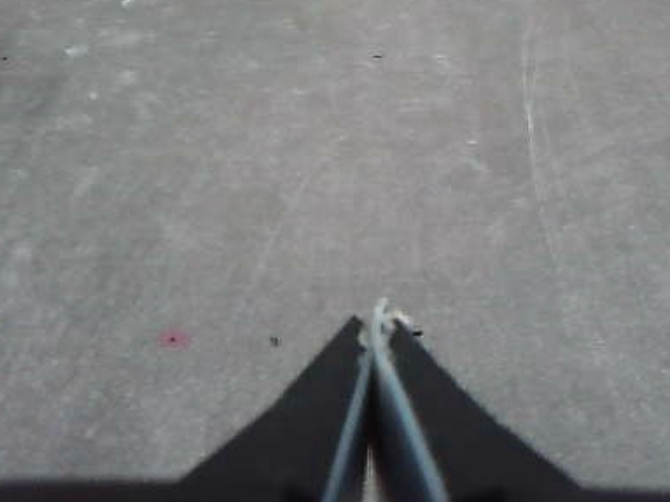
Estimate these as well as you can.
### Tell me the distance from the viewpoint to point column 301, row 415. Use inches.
Maybe 3.7 inches.

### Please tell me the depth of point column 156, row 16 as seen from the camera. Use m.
Roughly 0.536 meters from the viewpoint.

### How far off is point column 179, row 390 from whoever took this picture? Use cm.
27.9 centimeters or so.

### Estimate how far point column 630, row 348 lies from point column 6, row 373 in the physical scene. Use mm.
I get 223 millimeters.

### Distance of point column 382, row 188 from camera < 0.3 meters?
no

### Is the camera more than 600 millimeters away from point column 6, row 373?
no

